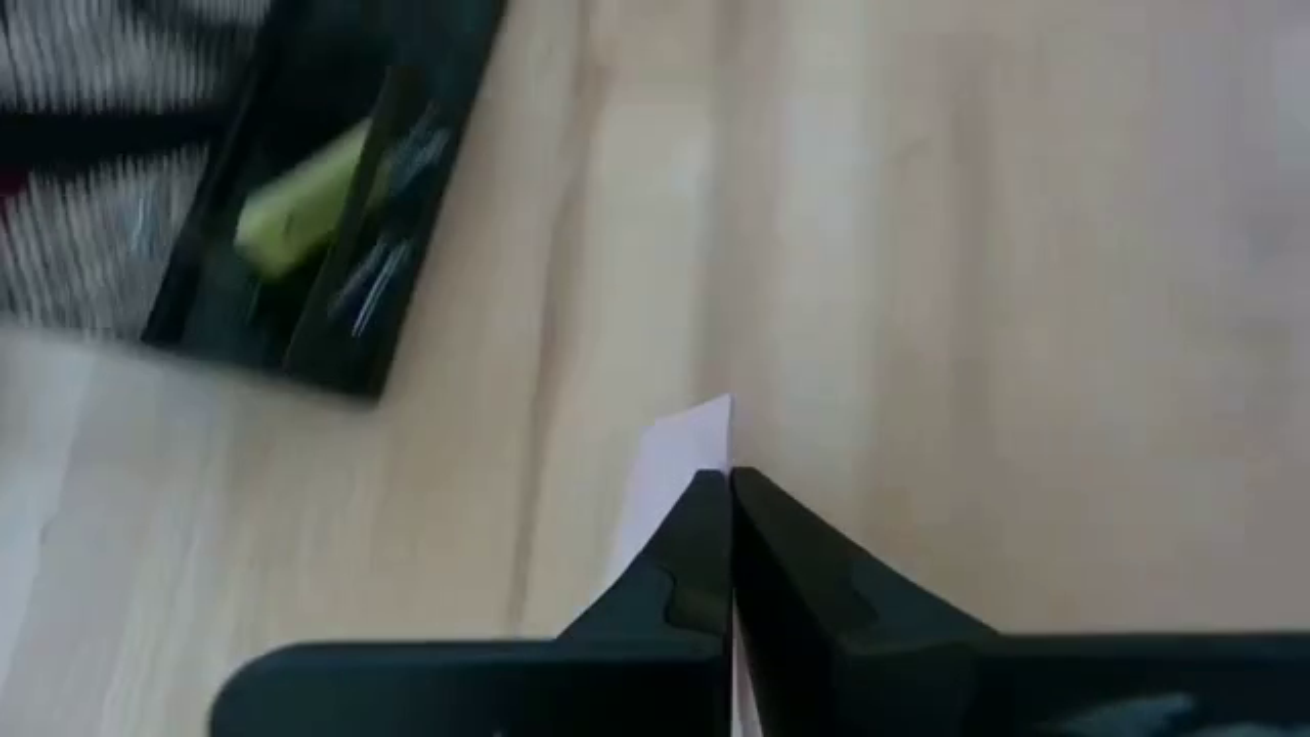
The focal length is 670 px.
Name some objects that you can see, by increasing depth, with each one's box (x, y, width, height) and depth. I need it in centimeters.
1. yellow highlighter: [235, 119, 152, 161], 19.0 cm
2. black plastic tray: [143, 0, 361, 397], 20.3 cm

